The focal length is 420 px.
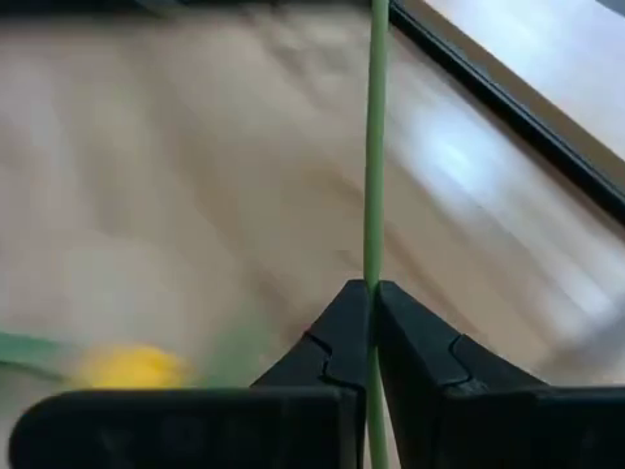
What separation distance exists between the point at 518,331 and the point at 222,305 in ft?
0.69

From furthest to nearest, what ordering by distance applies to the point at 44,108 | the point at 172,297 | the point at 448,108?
the point at 448,108, the point at 44,108, the point at 172,297

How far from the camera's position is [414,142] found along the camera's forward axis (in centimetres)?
41.3

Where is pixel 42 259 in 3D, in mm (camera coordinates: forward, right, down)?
(270, -166, 16)

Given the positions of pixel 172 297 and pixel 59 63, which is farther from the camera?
pixel 59 63

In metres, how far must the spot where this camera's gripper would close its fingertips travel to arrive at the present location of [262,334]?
0.17

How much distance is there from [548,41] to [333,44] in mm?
283

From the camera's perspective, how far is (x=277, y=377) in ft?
0.20

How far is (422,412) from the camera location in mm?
65

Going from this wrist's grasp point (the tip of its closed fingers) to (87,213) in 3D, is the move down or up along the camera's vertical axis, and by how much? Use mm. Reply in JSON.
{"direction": "up", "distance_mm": 32}

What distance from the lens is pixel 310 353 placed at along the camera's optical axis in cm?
6.9

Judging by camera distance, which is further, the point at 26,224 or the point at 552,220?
the point at 552,220

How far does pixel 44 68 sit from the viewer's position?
0.38 m

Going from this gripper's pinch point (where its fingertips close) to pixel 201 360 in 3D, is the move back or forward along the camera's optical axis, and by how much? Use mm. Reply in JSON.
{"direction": "forward", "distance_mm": 140}

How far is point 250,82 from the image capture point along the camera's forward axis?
0.42m

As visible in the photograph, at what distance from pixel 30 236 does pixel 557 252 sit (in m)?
0.40

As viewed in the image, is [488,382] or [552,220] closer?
[488,382]

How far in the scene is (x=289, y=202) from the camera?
33.5 cm

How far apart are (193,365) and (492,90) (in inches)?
17.35

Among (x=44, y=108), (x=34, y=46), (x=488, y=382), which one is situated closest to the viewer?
(x=488, y=382)

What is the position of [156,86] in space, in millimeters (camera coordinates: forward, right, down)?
(393, -141, -135)

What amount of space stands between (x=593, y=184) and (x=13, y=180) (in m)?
0.50

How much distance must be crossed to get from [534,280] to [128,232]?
308 mm

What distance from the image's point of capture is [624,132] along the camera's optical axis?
21.2 cm

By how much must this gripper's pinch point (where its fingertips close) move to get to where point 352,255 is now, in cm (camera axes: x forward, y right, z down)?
(20.5, 1.2, -0.2)

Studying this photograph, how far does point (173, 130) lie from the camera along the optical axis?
36.1 centimetres

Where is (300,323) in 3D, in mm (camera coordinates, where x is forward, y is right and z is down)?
(273, -7, 57)
